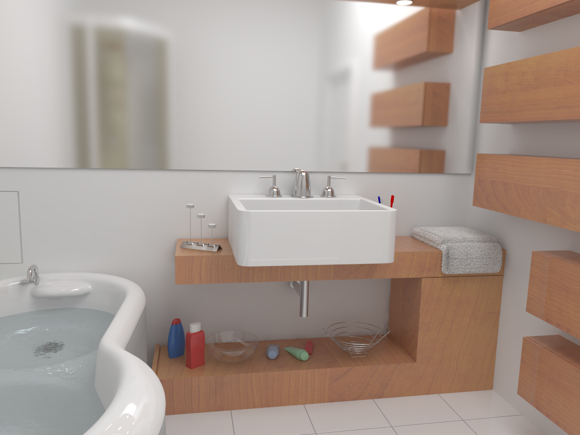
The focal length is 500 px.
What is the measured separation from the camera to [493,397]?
2.41 meters

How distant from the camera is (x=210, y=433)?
206cm

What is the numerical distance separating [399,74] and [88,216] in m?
1.65

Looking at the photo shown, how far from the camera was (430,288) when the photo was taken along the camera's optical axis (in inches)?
91.8

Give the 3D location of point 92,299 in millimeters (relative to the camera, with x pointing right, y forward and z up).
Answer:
(-881, 2235, -367)

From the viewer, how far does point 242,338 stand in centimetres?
247

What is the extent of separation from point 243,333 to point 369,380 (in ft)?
2.09

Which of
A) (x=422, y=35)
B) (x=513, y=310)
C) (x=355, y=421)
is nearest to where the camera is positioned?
(x=355, y=421)

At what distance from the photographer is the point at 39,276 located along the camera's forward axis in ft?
7.30

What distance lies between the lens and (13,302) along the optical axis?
2146mm

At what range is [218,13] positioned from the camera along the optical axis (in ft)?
7.51

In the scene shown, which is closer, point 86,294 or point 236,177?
point 86,294

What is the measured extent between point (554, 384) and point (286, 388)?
1086 millimetres

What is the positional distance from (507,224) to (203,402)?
63.6 inches

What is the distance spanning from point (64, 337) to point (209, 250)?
2.16 ft

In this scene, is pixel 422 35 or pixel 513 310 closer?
pixel 513 310

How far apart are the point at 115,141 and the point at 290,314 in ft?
3.95

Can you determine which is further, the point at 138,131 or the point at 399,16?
the point at 399,16

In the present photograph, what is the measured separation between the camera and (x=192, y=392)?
7.18 feet

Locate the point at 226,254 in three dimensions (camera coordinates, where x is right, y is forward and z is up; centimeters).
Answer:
(-27, 213, -16)

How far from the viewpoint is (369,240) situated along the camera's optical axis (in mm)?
2030

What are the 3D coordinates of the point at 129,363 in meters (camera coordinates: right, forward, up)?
(-0.40, 1.25, -0.36)

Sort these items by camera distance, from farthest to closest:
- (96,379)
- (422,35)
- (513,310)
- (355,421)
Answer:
(422,35)
(513,310)
(355,421)
(96,379)
